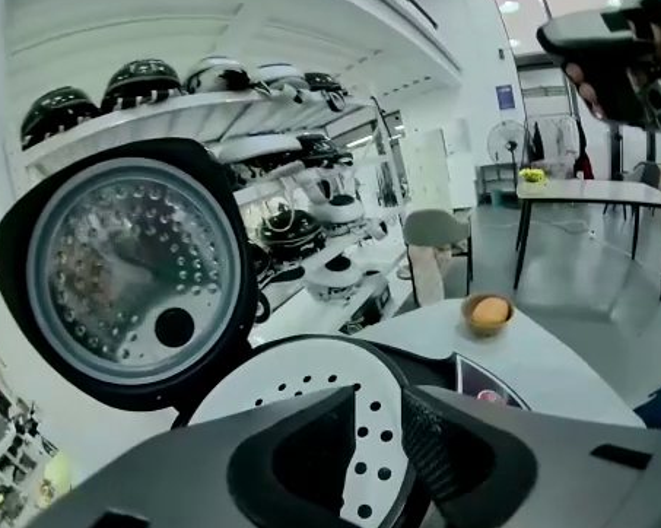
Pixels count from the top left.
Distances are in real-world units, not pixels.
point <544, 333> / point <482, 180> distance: 177 inches
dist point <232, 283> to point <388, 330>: 15 inches
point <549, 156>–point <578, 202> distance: 124 inches
